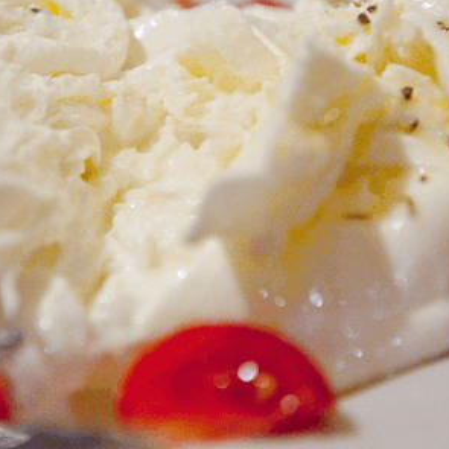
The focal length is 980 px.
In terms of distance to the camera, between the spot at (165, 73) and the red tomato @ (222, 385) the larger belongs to the spot at (165, 73).
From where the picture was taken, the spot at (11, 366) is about 12.1cm away.
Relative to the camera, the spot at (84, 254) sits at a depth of 12.5cm.
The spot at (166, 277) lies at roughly 12.2cm from the camera.
